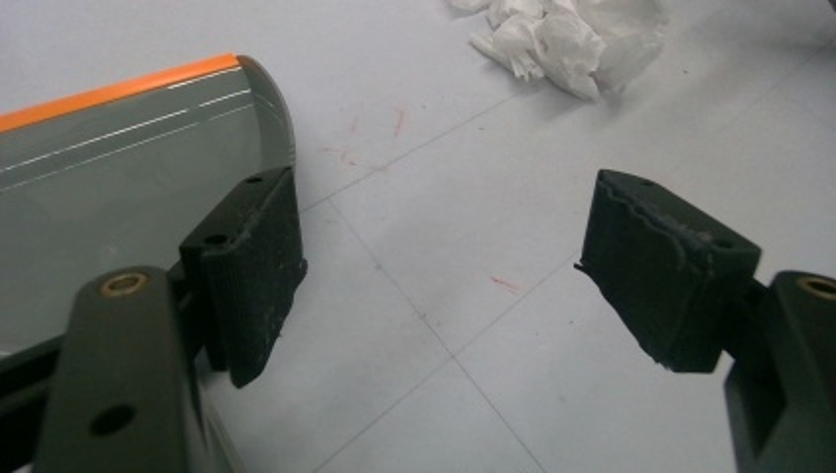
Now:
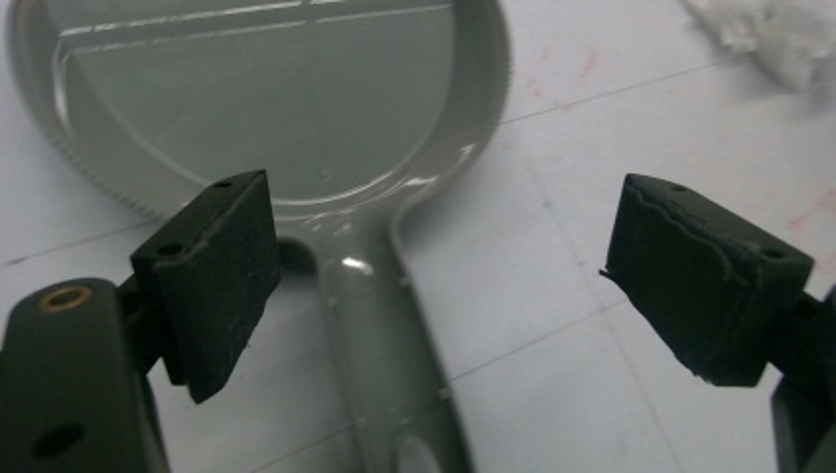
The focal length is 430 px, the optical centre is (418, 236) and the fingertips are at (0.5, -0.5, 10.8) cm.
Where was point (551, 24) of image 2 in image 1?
[355, 96]
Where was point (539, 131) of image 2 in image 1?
[359, 197]
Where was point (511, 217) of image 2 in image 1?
[344, 290]
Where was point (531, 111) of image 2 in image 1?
[349, 181]
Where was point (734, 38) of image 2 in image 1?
[524, 70]
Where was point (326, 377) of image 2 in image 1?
out of view
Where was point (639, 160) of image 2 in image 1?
[463, 198]
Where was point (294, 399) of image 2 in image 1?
out of view
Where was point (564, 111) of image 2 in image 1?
[382, 172]
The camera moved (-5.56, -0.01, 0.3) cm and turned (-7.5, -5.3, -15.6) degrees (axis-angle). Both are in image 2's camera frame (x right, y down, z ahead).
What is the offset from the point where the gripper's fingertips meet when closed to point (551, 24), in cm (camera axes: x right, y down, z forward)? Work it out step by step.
Match in image 1: (355, 96)
Lens distortion: small
Without the rotation = (355, 96) rotated by (7.5, 5.3, 15.6) degrees = (442, 25)
Parallax in x = 442 - 551 = -109 px
Pixels from centre = 442 - 418 = 24 px
Depth = (focal length * move right - pixels from centre * move ahead) / parallax = (430 * (-5.56) - 24 * 0.3) / (-109) = (-2390.8 - 7.2) / (-109) = -2398 / (-109) = 22.0 cm
Right of the camera ≈ 6.9 cm
Down from the camera ≈ -11.0 cm
From the fingertips = (right, down, depth) - fingertips = (6.9, -11.0, 22.0) - (0.5, -0.5, 10.8) = (6.4, -10.5, 11.2) cm
If I closed now, would that point be between the fingertips? no
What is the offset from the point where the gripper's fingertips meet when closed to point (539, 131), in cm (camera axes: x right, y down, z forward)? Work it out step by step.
Match in image 1: (359, 197)
Lens distortion: small
Without the rotation = (359, 197) rotated by (7.5, 5.3, 15.6) degrees = (418, 131)
Parallax in x = 418 - 539 = -121 px
Pixels from centre = 418 - 418 = 0 px
Depth = (focal length * move right - pixels from centre * move ahead) / parallax = (430 * (-5.56) - 0 * 0.3) / (-121) = (-2390.8 - 0) / (-121) = -2390.8 / (-121) = 19.8 cm
Right of the camera = (x - centre x) * depth / focal length = (539 - 418) * 19.8 / 430 = 5.6 cm
Down from the camera = (y - centre y) * depth / focal length = (131 - 236) * 19.8 / 430 = -4.8 cm
From the fingertips = (right, down, depth) - fingertips = (5.6, -4.8, 19.8) - (0.5, -0.5, 10.8) = (5.1, -4.3, 9.0) cm
If I closed now, would that point be between the fingertips? no
